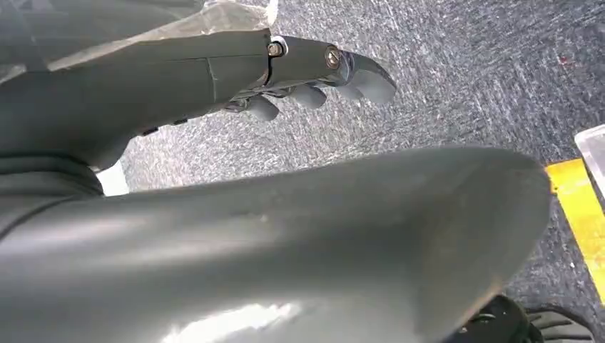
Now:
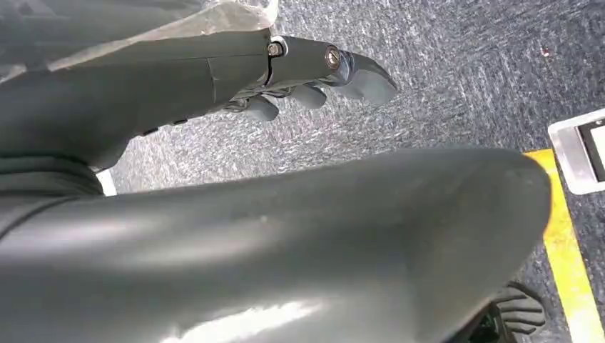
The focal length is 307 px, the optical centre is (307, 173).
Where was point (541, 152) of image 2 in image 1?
[569, 163]
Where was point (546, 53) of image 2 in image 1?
[563, 61]
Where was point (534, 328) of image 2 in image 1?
out of view
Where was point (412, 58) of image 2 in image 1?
[424, 77]
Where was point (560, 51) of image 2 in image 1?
[578, 58]
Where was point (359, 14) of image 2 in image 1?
[368, 38]
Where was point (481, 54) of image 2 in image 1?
[495, 67]
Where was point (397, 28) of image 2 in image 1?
[407, 48]
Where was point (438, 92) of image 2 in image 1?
[453, 108]
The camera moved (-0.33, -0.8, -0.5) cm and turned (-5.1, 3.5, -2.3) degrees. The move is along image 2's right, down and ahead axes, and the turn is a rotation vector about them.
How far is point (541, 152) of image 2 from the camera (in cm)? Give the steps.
Same point in image 1: (569, 163)
Lens distortion: small
With the camera's turn undone = (569, 163) rotated by (5.1, -3.5, 2.3) degrees = (540, 146)
Parallax in y = 146 - 152 = -6 px, too small to triangulate
Depth: about 48.8 cm
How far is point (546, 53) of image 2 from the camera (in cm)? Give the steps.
Same point in image 1: (563, 61)
Lens distortion: small
With the camera's turn undone = (563, 61) rotated by (5.1, -3.5, 2.3) degrees = (545, 45)
Parallax in y = 45 - 53 = -8 px, too small to triangulate
Depth: about 45.9 cm
